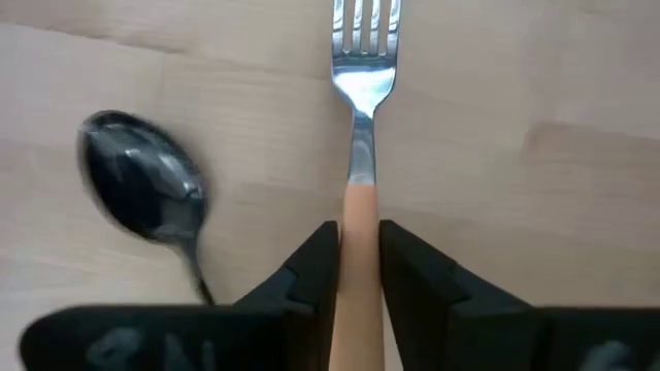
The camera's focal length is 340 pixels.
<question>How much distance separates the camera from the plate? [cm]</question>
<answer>No plate visible.</answer>
<question>Where in the image can you see the tines?</question>
<answer>(356, 23)</answer>
<question>Any orange-handled fork in view? Return a boolean.</question>
<answer>True</answer>
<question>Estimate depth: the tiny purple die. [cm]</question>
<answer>Tiny purple die not found.</answer>
